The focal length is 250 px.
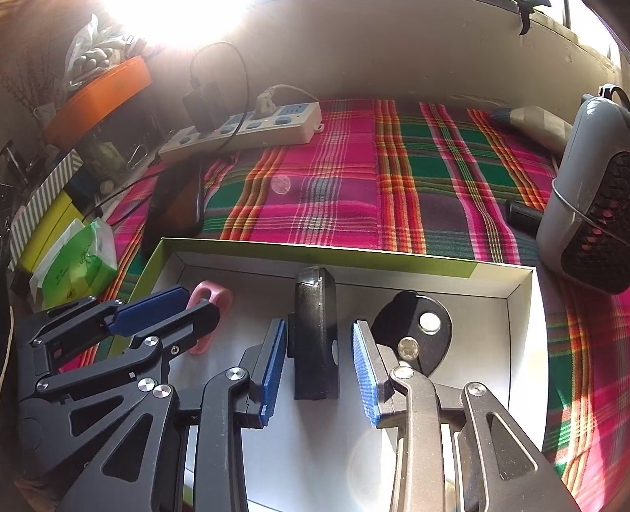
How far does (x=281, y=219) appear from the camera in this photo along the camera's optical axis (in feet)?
0.639

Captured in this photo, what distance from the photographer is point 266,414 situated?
0.067m

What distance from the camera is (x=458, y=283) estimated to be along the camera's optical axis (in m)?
0.120

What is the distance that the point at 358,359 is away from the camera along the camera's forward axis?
99mm

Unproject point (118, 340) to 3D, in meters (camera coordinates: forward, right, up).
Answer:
(0.119, -0.131, -0.054)

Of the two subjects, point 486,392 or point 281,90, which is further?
point 281,90

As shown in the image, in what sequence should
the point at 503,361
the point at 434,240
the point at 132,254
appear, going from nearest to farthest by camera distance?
the point at 503,361
the point at 434,240
the point at 132,254

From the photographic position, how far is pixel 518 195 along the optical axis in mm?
170

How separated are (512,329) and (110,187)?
1.981 feet

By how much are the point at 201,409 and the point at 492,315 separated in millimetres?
152

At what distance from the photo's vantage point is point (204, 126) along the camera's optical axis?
0.292 metres

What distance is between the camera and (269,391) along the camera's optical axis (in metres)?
0.074

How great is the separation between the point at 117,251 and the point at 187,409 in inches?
10.36

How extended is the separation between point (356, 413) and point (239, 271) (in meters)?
0.118

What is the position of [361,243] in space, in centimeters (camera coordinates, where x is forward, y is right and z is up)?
(16.8, 3.1, 0.8)

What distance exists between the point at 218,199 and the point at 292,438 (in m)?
0.215

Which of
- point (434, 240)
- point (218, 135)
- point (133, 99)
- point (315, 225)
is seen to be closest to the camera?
point (434, 240)

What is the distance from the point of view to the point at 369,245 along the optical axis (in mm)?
165

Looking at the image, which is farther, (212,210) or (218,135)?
(218,135)

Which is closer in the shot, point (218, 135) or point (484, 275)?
point (484, 275)

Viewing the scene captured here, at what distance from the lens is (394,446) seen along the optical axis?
9.2cm

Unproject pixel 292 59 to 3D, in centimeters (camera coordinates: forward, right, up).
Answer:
(31.0, -3.6, 32.0)

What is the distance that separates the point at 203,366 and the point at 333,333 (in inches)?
3.46
